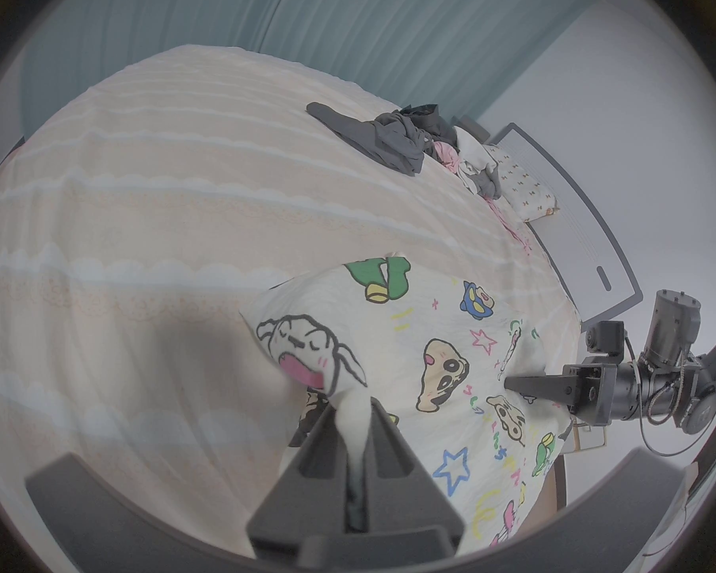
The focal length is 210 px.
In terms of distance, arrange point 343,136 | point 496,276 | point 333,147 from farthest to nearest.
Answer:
point 496,276 → point 343,136 → point 333,147

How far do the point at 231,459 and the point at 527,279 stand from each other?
1.955 ft

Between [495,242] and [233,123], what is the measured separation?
50.1 cm

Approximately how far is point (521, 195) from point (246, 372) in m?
1.438

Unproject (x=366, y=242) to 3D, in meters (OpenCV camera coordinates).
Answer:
(0.008, -0.037, 0.175)

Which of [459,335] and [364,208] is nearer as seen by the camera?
[459,335]

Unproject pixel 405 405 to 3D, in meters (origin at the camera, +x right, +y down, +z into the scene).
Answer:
(0.025, 0.062, 0.097)

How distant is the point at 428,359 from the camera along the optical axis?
0.115 m

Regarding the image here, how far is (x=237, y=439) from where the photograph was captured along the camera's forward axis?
0.069m

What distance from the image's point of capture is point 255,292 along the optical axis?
0.351 ft

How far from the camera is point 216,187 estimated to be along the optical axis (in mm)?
126

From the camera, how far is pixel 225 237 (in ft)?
0.373

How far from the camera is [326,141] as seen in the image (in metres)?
0.243

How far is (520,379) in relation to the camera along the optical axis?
0.474ft

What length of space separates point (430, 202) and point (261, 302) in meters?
0.298

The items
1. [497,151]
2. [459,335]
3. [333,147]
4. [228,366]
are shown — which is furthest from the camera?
[497,151]

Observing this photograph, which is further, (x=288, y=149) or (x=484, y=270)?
(x=484, y=270)

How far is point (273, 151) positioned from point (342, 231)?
0.389 ft

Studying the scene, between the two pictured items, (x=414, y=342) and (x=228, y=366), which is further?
(x=414, y=342)

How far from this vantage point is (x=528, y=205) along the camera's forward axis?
0.926 m

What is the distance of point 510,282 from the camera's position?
0.326 m

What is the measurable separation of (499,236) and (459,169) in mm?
259

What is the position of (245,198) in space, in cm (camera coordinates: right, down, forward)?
(-8.4, -6.7, 13.5)
